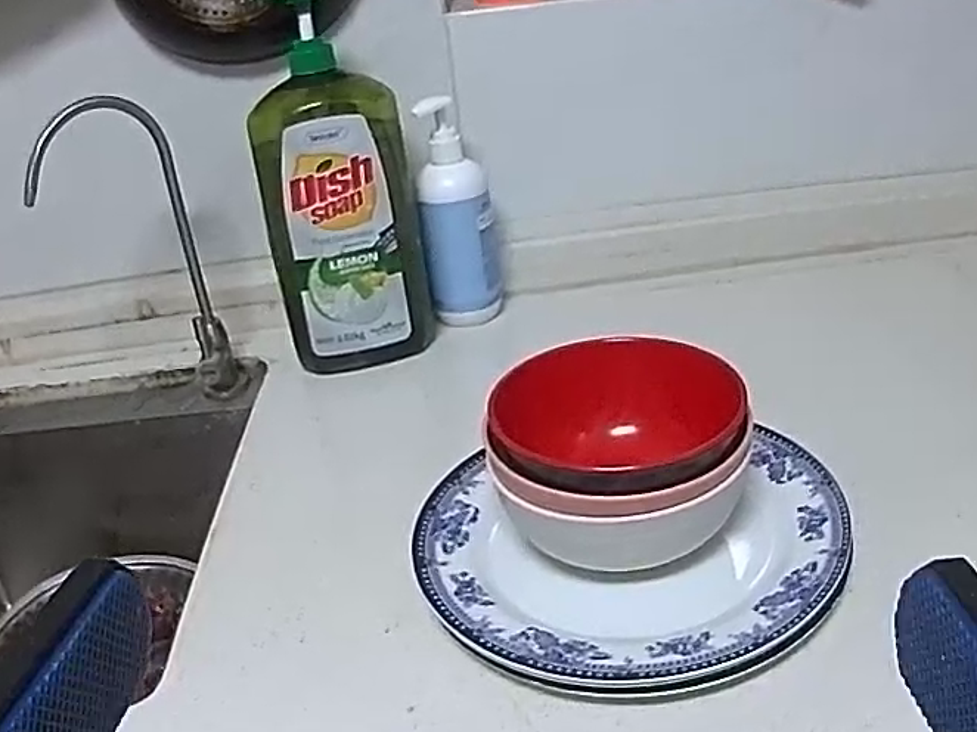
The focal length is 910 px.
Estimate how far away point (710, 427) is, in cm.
43.0
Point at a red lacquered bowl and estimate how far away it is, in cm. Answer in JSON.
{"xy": [616, 419], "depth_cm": 46.9}
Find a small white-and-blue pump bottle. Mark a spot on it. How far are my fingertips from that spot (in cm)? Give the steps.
Where the fingertips would meet: at (522, 543), depth ≈ 13.1 cm
Small white-and-blue pump bottle: at (456, 228), depth ≈ 70.1 cm
Forward = object depth - fingertip depth = 70.1 - 13.1 = 57.0 cm
Right of the fingertips ≈ -5.2 cm
Down from the fingertips ≈ -9.6 cm
Distance = √(forward² + right² + down²) = √(57.0² + (-5.2)² + (-9.6)²) = 58.0 cm
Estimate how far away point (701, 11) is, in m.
0.719
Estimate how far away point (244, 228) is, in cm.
75.7
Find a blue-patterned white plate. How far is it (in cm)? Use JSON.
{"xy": [793, 552], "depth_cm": 41.1}
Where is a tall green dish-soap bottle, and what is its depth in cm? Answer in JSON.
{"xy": [335, 205], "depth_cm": 63.3}
